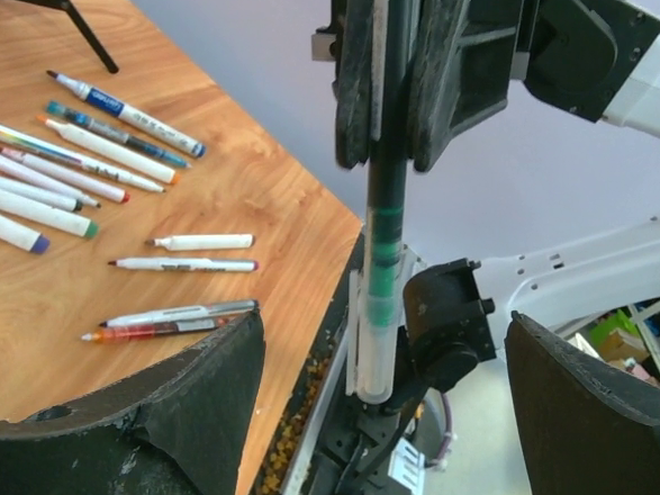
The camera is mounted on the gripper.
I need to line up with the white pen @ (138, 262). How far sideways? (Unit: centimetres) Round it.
18 to the left

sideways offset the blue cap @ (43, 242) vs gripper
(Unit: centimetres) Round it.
22 to the left

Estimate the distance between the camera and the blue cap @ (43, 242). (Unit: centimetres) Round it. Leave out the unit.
31

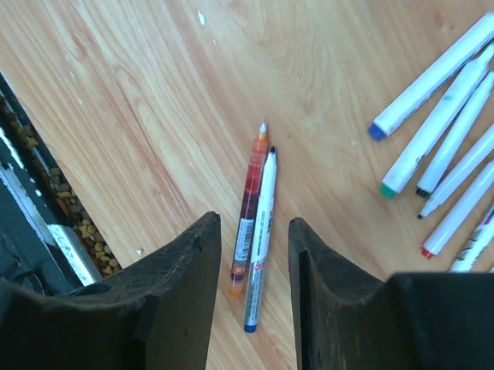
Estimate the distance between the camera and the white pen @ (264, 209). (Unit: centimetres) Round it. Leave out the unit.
24

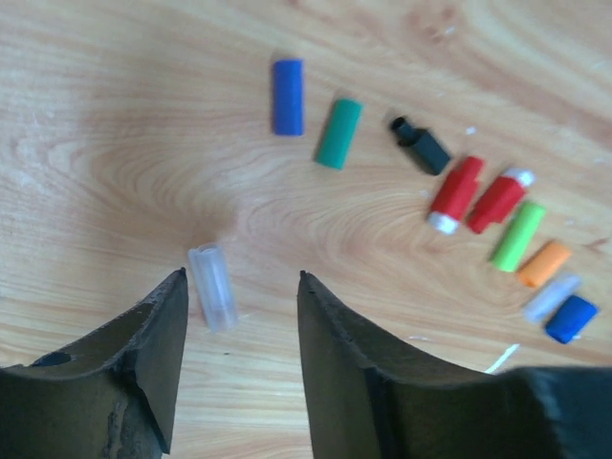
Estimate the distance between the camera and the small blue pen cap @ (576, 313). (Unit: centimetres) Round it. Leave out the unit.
27

